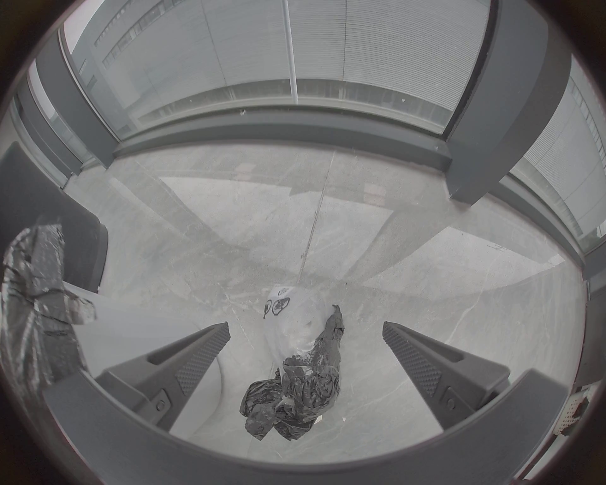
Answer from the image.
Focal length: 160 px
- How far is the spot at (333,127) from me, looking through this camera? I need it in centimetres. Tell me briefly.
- It's 29.3 cm away.
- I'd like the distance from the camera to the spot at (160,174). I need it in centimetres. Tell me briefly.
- Close to 35.5 cm.
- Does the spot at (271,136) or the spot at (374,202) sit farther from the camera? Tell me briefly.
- The spot at (271,136), by depth.
